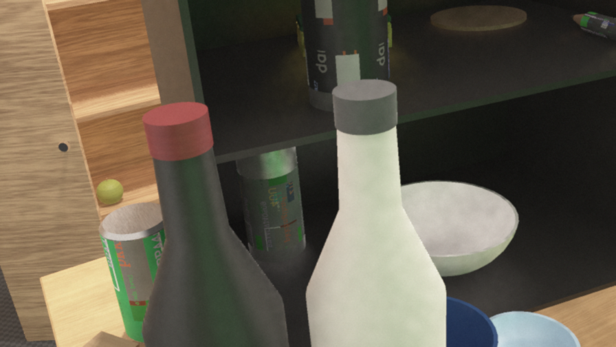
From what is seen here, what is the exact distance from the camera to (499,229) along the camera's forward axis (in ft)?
2.25

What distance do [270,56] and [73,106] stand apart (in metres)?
1.30

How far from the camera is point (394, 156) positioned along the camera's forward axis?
30.9cm

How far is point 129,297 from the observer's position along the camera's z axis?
58.9cm

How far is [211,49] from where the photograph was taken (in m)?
0.70

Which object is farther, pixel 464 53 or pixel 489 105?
pixel 489 105

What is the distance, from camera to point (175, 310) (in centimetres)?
31.4

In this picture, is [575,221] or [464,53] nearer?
[464,53]

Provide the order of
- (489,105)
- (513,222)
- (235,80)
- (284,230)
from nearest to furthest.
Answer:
(235,80) < (513,222) < (284,230) < (489,105)

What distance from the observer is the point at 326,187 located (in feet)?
2.71

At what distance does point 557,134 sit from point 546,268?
0.661ft

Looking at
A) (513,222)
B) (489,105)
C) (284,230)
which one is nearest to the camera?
(513,222)

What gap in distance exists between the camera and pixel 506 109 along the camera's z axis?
2.860 feet

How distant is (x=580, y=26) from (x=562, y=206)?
0.754 feet

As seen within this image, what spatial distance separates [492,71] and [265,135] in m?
0.21

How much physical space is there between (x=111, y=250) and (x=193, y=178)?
0.31 metres

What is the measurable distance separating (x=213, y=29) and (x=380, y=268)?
45.4 centimetres

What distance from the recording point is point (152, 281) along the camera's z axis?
0.58m

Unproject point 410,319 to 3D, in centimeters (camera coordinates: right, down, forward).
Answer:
(5.1, 7.2, 32.1)

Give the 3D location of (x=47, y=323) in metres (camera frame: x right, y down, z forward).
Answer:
(-0.737, 0.422, 1.823)

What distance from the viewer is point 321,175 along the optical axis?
0.81m

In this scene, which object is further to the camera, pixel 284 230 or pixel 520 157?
pixel 520 157

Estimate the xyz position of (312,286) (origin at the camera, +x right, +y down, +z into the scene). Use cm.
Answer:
(0.2, 6.0, 34.5)
